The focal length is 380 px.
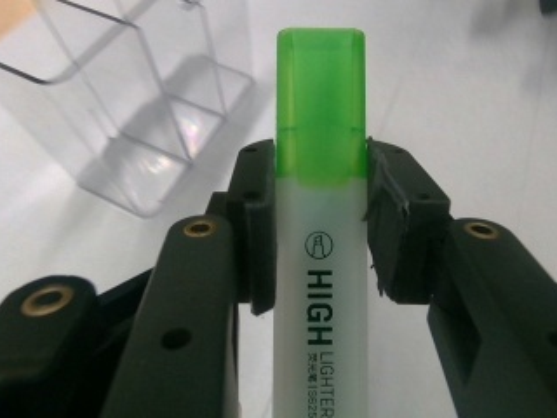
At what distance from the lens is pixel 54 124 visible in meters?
0.161

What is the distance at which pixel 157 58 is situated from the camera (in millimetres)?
173

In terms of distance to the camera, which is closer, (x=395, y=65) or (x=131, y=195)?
(x=131, y=195)

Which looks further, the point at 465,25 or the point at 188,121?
the point at 465,25

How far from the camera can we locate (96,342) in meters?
0.066

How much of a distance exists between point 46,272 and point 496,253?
21.6cm

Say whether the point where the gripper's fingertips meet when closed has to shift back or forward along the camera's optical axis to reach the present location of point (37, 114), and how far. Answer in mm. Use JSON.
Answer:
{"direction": "forward", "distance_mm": 52}

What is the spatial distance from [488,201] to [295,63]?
169 millimetres

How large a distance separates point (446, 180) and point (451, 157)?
18 mm

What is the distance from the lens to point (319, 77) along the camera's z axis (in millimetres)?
100

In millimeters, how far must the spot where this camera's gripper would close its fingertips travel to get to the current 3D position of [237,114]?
164

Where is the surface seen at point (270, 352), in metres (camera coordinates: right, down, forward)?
(-0.004, 0.070, 0.183)

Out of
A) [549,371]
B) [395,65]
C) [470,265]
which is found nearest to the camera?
[549,371]

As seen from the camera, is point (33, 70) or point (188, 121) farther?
point (188, 121)

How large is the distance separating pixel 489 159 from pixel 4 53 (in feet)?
0.854

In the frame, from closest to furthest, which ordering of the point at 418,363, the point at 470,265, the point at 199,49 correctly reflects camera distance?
the point at 470,265 < the point at 418,363 < the point at 199,49

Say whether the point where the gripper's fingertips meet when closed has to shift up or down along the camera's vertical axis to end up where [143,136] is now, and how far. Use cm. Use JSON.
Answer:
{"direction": "up", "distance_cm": 3.1}

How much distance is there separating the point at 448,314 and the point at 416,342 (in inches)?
4.47

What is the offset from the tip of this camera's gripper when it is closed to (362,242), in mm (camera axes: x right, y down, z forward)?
(13, 14, -8)

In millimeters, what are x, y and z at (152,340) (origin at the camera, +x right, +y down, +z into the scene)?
(-18, 19, 54)

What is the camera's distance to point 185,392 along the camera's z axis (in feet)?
0.155

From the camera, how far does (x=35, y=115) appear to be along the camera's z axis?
0.163m

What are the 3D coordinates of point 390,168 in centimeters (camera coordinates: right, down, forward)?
(2.8, -1.0, 9.4)

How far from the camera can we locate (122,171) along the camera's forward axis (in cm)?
19.0

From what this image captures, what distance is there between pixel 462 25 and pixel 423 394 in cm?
27.7

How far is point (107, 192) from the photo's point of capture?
0.215 m

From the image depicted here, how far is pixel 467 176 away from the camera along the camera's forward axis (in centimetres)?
22.5
